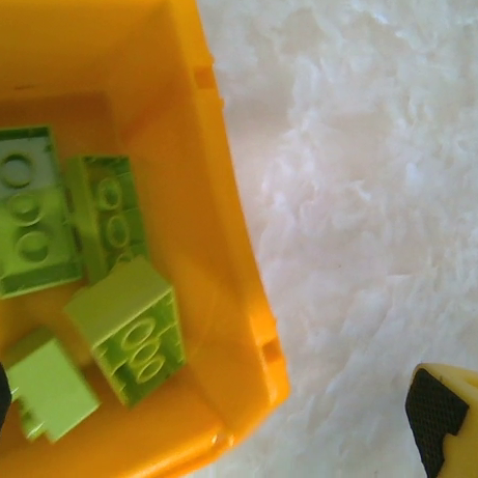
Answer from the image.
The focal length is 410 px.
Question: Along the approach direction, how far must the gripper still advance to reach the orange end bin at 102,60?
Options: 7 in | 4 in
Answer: 4 in

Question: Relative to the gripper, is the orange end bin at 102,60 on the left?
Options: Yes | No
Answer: Yes

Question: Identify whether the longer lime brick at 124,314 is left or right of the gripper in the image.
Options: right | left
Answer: left

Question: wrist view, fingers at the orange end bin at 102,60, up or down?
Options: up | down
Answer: up

